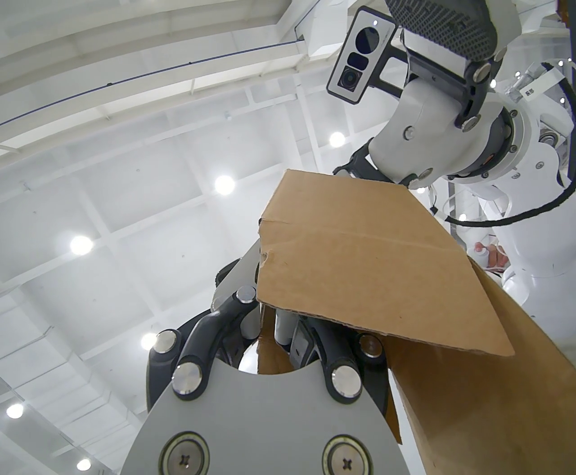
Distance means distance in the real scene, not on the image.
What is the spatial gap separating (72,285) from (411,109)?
4.61m

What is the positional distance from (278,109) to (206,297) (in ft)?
10.29

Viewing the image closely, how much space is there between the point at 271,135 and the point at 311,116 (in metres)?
0.70

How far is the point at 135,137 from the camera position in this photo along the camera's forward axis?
275.6 cm

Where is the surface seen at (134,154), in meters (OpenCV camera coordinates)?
(-1.836, -0.962, 2.822)

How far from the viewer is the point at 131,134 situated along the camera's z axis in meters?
2.74

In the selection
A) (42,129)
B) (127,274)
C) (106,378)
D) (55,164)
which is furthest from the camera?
(106,378)

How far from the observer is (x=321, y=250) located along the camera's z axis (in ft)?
0.26

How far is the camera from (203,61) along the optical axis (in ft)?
7.71

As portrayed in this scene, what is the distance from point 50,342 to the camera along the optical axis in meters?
3.45

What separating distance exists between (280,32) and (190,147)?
6.435 ft

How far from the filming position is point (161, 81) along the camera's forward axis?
230.6 centimetres

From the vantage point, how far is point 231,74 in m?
2.56

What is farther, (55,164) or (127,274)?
(127,274)

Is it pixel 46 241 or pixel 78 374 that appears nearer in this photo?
pixel 46 241

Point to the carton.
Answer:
(369,271)

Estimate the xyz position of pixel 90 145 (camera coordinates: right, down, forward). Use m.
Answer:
(-2.322, -1.043, 2.677)

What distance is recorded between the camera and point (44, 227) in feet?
9.56
